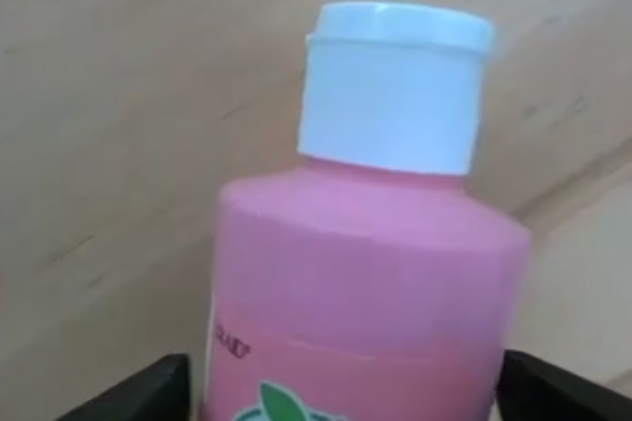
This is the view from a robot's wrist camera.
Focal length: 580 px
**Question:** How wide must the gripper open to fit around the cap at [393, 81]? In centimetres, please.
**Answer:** 2.5 centimetres

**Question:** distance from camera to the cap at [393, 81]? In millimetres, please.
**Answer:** 78 millimetres

